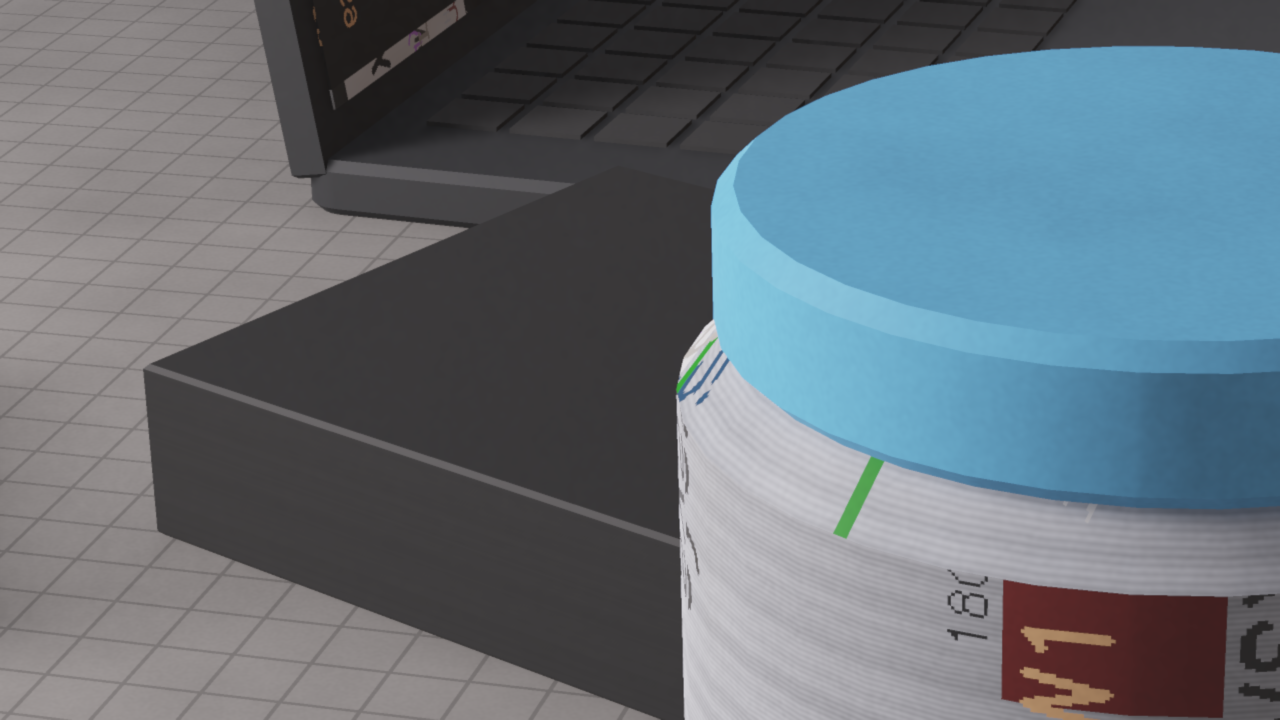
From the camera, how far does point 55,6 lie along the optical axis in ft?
2.836

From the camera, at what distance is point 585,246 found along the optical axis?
61.0cm

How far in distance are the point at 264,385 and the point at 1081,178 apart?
26.3 cm

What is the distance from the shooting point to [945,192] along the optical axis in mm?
311

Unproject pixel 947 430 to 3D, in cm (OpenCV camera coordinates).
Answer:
(2.5, 0.6, 28.5)

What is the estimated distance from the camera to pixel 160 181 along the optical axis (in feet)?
2.431

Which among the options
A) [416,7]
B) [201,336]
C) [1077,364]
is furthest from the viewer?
[416,7]

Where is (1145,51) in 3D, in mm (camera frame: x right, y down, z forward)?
(51, -31, 347)

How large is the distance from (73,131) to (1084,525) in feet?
1.709

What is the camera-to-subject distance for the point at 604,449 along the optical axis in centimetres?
52.8

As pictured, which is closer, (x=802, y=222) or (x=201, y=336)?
(x=802, y=222)

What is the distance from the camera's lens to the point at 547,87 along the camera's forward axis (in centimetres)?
75.3

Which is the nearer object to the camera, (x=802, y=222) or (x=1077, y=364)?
(x=1077, y=364)

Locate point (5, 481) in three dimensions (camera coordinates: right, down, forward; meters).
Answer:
(-0.110, 0.021, 0.599)

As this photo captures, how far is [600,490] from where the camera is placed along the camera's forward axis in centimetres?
51.5

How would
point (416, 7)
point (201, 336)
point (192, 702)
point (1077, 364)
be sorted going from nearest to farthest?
1. point (1077, 364)
2. point (192, 702)
3. point (201, 336)
4. point (416, 7)

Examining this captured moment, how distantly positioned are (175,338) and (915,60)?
19.2 centimetres

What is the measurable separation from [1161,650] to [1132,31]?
51.3 cm

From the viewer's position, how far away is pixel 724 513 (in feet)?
1.003

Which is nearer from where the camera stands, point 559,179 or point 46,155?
point 559,179

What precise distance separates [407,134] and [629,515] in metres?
0.237

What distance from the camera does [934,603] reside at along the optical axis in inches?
11.30

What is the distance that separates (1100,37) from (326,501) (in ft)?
0.962
